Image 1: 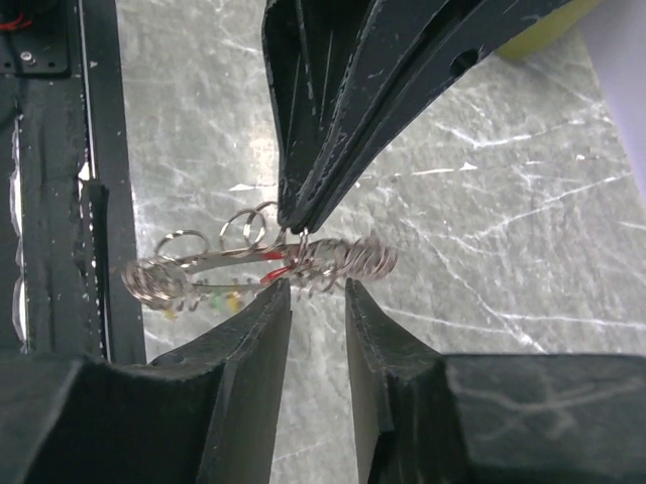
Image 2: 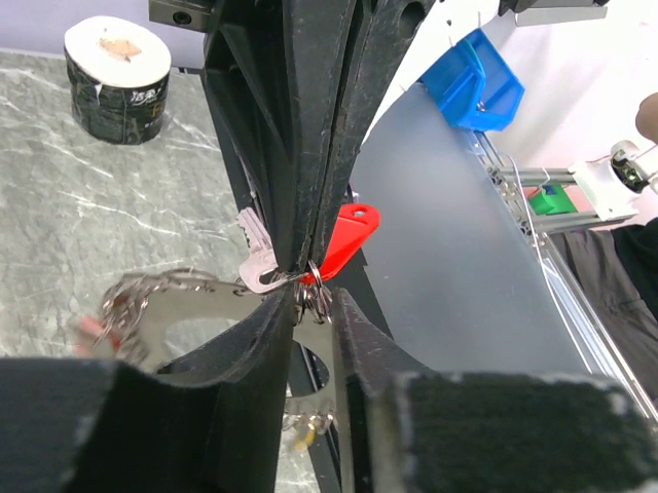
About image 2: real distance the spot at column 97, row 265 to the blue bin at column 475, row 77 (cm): 71.9
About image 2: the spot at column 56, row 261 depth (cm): 39.6
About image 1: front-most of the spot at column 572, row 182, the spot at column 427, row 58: spot at column 427, row 58
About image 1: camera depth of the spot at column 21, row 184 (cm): 39.4
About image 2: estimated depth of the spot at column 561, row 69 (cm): 113.0
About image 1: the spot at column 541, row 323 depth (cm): 50.2
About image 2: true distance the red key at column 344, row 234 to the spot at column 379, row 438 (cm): 11.3
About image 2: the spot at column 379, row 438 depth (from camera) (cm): 4.3
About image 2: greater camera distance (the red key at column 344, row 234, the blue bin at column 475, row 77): blue bin
